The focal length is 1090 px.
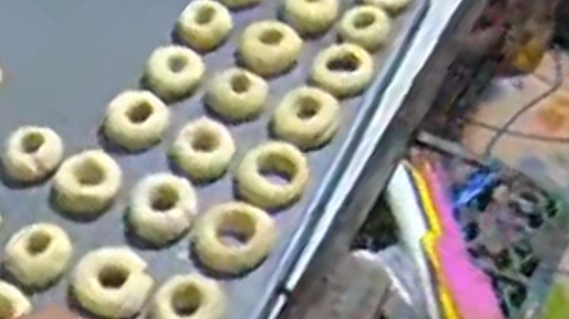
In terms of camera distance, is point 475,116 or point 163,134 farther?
point 475,116

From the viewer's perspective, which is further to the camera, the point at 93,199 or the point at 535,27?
the point at 535,27

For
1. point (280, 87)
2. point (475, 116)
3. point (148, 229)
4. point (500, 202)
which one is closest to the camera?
point (148, 229)

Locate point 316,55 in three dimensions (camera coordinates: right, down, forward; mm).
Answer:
(23, -76, 789)

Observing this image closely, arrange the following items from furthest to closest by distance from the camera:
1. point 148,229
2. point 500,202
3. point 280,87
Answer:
point 500,202 → point 280,87 → point 148,229

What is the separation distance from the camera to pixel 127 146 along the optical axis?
73.2 centimetres

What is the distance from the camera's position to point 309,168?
2.359 feet

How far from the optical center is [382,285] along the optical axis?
83.8 centimetres

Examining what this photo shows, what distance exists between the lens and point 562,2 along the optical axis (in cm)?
191.5

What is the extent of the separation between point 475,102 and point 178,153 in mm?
1171

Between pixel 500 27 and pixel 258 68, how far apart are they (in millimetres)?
1169

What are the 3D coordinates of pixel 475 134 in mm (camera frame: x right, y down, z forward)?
(326, -42, 1840)

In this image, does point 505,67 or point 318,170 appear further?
point 505,67

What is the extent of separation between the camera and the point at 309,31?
31.39 inches

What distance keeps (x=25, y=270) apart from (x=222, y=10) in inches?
9.86

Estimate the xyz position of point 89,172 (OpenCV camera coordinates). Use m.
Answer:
(-0.124, 0.008, 0.698)

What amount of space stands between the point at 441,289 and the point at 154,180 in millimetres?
263

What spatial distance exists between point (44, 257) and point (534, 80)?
140.2cm

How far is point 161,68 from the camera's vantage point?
2.482ft

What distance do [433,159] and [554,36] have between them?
1068 millimetres

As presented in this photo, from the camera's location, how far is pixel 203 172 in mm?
719

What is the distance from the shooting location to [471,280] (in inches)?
33.44

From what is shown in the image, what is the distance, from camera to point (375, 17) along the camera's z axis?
2.675 feet
